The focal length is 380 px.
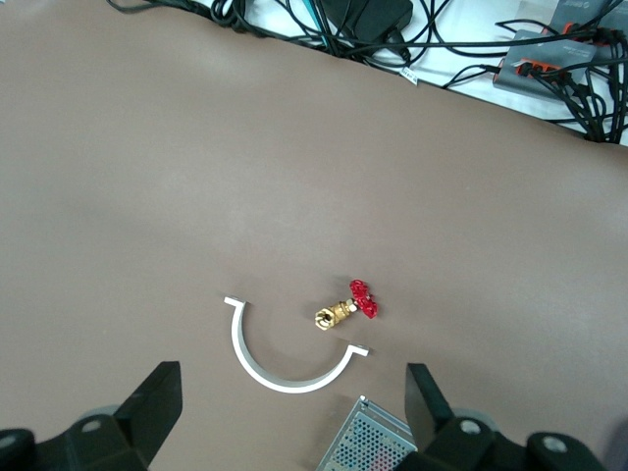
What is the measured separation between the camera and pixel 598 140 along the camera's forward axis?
1.550 feet

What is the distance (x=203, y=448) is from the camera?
52.0cm

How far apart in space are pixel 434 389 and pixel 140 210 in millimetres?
517

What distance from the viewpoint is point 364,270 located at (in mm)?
504

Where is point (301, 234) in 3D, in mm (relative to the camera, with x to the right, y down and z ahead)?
(-21, -8, 515)

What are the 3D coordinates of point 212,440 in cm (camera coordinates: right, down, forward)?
(-14.4, 27.5, 51.9)

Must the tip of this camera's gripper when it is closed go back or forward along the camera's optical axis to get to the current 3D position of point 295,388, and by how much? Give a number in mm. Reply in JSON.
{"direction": "forward", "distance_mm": 324}

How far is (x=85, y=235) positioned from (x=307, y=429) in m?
0.419

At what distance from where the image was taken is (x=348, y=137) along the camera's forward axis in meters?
0.514

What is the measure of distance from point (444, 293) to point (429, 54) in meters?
0.319

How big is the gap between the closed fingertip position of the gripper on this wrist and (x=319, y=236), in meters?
0.355

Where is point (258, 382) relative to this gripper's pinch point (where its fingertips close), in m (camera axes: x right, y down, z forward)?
(-0.069, 0.131, 0.350)

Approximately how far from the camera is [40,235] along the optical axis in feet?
1.843

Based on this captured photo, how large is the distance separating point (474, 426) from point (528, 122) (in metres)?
0.491

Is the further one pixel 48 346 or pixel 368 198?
pixel 48 346

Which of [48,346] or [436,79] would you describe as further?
[48,346]

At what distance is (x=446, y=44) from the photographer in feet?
1.584

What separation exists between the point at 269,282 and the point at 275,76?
28.7cm

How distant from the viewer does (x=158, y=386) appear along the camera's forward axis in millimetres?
129

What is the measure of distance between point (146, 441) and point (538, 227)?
499mm

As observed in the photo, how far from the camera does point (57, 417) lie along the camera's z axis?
54.7 centimetres

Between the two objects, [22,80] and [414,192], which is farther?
[22,80]

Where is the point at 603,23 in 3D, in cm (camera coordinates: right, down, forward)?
(34.2, -25.8, 45.2)

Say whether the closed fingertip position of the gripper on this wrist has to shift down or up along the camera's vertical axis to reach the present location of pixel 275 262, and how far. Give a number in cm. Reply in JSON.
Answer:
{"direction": "up", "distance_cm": 3.1}

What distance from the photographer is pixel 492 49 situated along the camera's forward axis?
0.493 metres
